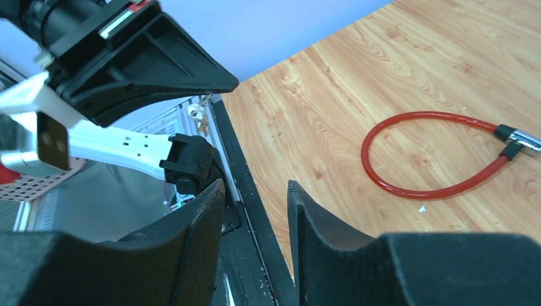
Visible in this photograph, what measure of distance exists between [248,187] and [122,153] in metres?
0.23

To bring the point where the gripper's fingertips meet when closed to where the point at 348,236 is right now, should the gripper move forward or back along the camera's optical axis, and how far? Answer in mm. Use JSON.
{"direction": "back", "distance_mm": 73}

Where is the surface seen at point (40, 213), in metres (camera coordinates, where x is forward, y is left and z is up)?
(0.696, 0.583, -0.159)

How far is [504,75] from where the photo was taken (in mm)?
486

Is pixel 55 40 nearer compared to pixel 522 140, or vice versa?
pixel 55 40

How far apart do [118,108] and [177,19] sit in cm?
45.7

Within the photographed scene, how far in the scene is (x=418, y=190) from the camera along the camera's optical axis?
16.65 inches

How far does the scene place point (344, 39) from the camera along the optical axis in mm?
676

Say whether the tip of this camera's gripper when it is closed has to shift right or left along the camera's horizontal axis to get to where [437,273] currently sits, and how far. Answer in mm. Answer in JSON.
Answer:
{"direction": "right", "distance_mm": 25}

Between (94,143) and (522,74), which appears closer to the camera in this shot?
(94,143)

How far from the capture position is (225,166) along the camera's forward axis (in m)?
0.59

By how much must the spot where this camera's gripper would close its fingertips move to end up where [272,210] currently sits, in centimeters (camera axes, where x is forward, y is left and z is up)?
(34.6, -1.3, -8.6)

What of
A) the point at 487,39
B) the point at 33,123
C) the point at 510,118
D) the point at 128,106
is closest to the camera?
the point at 33,123

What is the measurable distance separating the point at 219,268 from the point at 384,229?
277mm

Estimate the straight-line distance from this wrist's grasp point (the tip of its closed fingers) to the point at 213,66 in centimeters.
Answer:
12.4

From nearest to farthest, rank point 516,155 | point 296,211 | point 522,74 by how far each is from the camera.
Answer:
point 296,211, point 516,155, point 522,74

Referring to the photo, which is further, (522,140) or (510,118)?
(510,118)

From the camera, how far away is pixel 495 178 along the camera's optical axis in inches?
15.85

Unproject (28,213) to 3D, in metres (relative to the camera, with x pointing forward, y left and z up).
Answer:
(0.710, 0.627, -0.164)

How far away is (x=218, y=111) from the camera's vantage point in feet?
2.34

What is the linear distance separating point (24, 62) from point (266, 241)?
61.4 centimetres

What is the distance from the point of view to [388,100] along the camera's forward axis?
0.54 meters

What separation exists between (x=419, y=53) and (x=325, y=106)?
22.6 cm

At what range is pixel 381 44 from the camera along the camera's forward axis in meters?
0.62

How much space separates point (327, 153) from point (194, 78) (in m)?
0.35

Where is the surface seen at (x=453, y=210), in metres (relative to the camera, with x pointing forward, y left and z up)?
(0.398, -0.272, -0.087)

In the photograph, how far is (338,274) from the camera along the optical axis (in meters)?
0.05
